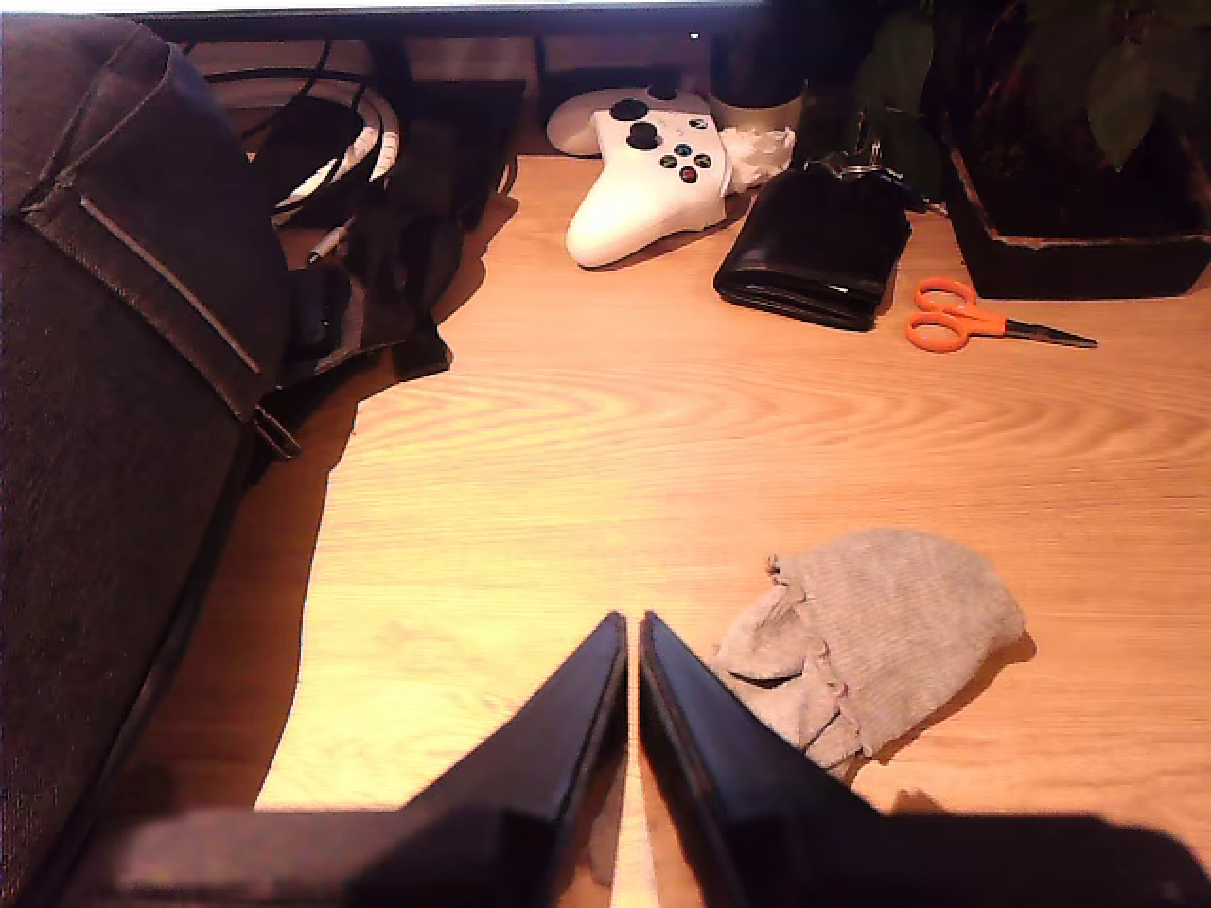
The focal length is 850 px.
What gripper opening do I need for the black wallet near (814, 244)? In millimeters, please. roughly 89 millimeters
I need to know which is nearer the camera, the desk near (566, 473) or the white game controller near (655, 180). the desk
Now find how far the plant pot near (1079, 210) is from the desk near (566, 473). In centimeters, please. roughly 30.0 centimeters
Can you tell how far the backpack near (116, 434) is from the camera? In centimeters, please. roughly 28.3 centimeters
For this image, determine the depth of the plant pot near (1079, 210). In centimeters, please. roughly 44.9 centimeters
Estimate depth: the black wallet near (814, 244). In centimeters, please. roughly 47.2 centimeters
